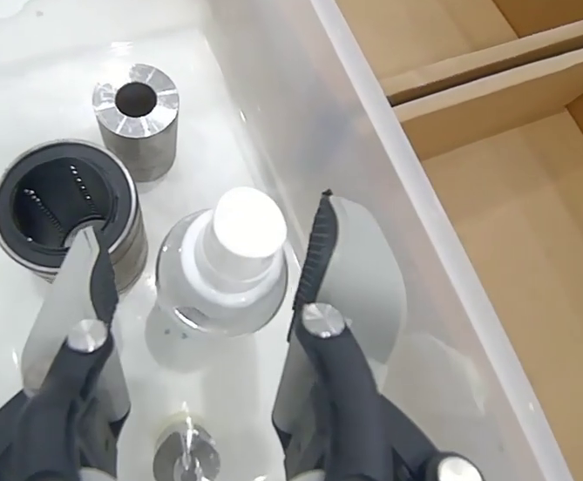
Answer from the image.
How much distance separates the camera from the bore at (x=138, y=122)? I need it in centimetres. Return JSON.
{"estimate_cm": 16.9}
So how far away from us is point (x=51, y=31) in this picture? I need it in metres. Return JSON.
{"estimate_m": 0.202}
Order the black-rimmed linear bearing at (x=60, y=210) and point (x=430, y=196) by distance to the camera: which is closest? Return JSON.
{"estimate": "point (x=430, y=196)"}
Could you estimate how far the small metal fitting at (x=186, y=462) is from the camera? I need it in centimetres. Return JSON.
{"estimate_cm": 18.5}
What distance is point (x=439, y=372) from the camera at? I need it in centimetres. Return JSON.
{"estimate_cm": 15.5}
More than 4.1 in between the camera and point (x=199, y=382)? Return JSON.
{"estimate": true}
